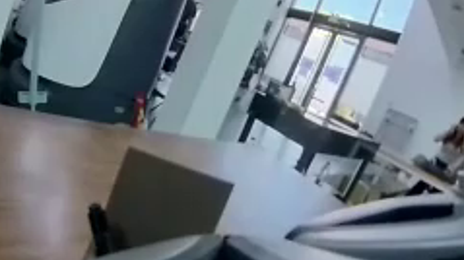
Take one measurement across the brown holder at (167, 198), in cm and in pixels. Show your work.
Physical size: about 8.1 cm
Opposite edges: (111, 189), (217, 228)
Size in pixels = sqrt((217 - 111)^2 + (228 - 189)^2) = 113 px
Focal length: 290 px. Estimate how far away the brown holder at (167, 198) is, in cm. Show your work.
Depth = focal length * physical size / size in pixels = 290 * 8.1 / 113 = 20.8 cm
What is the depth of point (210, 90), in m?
1.234
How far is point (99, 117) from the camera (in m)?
1.385
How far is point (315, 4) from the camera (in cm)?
717.0
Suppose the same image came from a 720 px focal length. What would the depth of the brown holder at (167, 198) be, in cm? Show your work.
Depth = focal length * physical size / size in pixels = 720 * 8.1 / 113 = 51.6 cm
